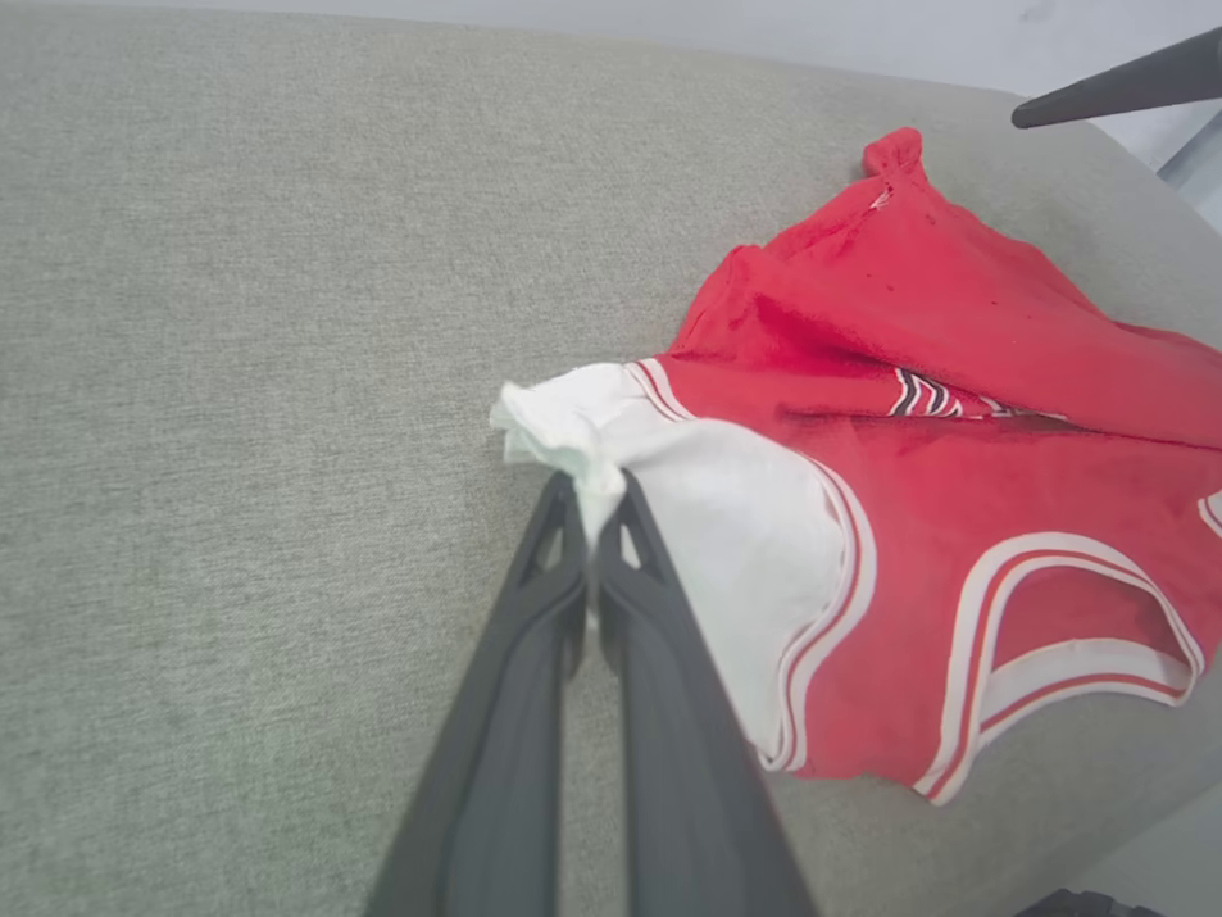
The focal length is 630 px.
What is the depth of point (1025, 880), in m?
0.209
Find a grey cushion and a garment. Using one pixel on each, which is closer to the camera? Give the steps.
Grey cushion: pixel (204, 239), depth ≈ 23.0 cm
Garment: pixel (973, 479), depth ≈ 26.3 cm
Comparison: 23.0 < 26.3
Answer: grey cushion
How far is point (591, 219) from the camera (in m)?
0.286
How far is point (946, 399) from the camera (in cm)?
27.1
